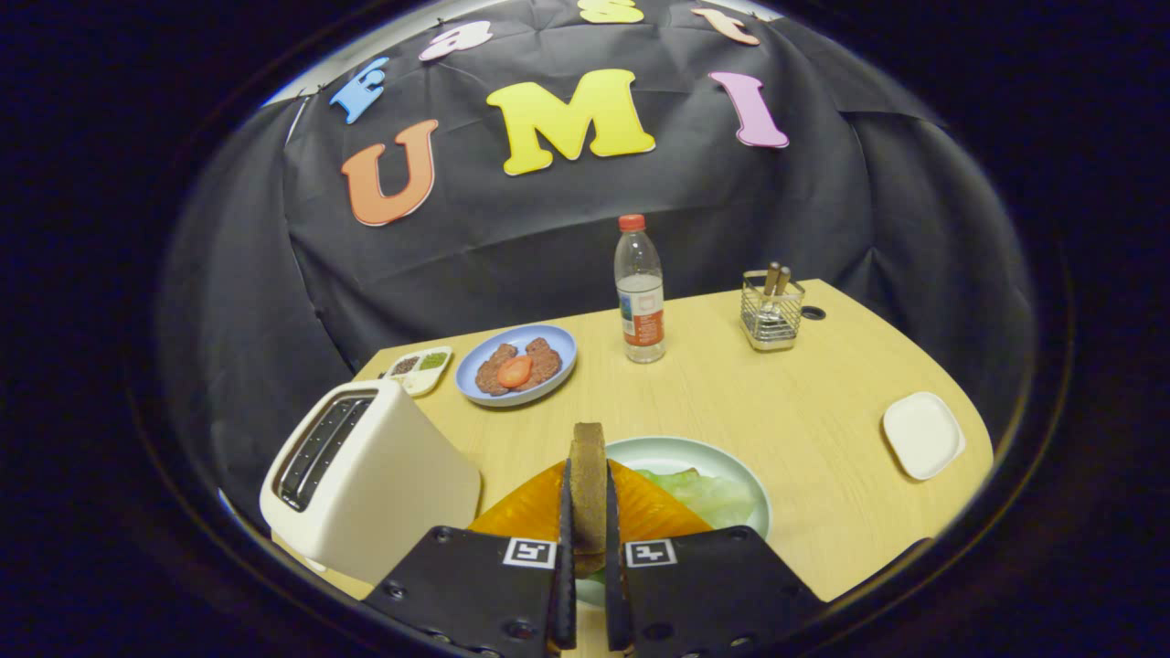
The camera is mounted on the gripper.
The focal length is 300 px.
From the camera's view, would pushing the toaster on its right side make it slide toward the bottle located at x=635, y=259?
(A) no
(B) yes
Answer: A
To drag the bottle located at x=635, y=259 away from the toaster, should I pull it leftward in the picture?
(A) no
(B) yes
Answer: A
If the camera's view of one object were obstructed by the other after lining them up, which would be doing the obstructing, the bottle located at x=635, y=259 or the toaster?
(A) the toaster
(B) the bottle
Answer: A
